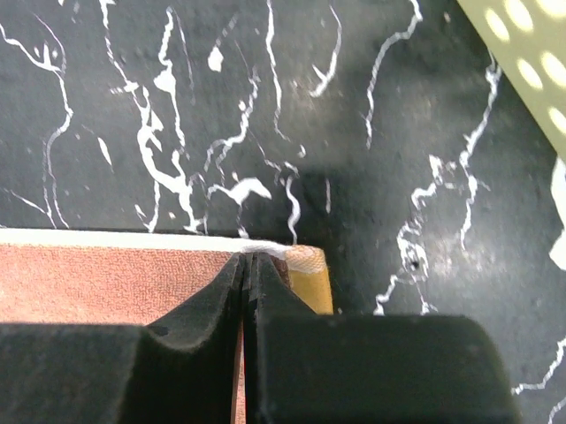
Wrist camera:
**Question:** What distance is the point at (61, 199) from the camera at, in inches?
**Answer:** Depth: 6.4in.

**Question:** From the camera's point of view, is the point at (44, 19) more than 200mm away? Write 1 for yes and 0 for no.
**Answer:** 0

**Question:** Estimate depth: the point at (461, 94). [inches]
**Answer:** Depth: 4.8in.

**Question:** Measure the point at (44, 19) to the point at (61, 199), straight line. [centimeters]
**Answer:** Best guess: 7.2cm.

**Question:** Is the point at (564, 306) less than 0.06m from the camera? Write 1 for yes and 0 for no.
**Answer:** 0

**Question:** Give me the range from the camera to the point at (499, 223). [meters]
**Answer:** That's 0.131m.

